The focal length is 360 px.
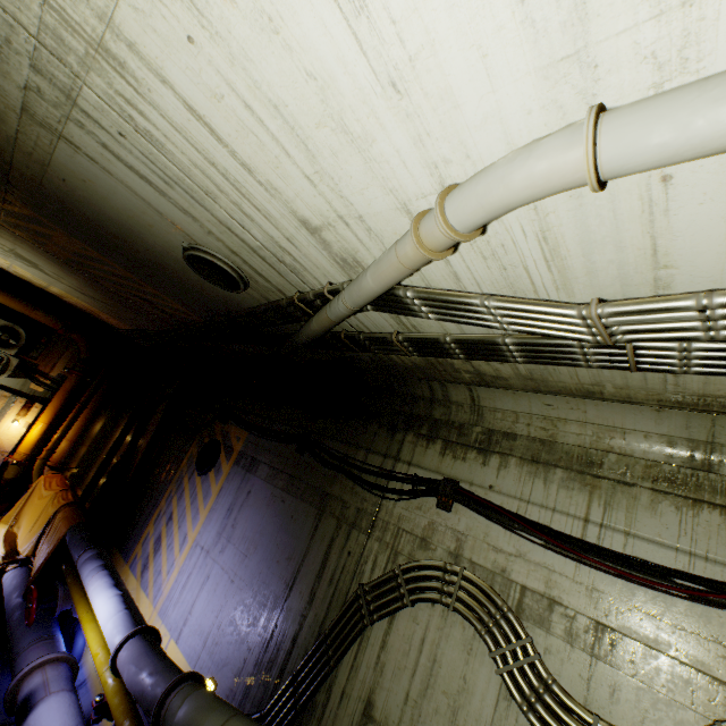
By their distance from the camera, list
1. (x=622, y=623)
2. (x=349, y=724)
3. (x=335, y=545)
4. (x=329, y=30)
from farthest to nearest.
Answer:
1. (x=335, y=545)
2. (x=349, y=724)
3. (x=622, y=623)
4. (x=329, y=30)

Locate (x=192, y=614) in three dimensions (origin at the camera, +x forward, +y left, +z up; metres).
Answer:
(6.28, 2.95, -4.35)

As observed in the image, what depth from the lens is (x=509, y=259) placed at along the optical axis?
245 cm

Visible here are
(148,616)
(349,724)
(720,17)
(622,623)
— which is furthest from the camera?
(148,616)

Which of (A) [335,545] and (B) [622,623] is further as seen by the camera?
(A) [335,545]

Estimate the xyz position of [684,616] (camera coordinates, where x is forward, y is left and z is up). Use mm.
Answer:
(2990, -2649, -2088)

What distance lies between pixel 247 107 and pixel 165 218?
2.19m

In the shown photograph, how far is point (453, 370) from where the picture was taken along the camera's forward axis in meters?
4.54

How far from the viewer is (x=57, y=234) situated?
5.72 metres

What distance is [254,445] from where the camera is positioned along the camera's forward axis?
758cm

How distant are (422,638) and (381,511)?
1.50 m

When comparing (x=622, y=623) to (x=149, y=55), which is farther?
(x=622, y=623)

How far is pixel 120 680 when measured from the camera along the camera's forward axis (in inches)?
201

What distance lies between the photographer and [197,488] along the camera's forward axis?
26.4 feet

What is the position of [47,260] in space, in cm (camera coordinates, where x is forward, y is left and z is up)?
(754, 656, 213)

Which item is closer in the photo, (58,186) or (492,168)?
(492,168)

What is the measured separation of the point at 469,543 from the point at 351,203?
152 inches

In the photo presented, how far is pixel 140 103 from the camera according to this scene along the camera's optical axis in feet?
8.09

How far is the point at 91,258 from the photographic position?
6.18 meters

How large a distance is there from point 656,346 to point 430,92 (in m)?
2.22

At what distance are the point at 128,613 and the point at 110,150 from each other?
20.9 ft

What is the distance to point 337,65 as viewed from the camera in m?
1.74

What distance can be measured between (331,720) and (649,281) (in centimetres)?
542
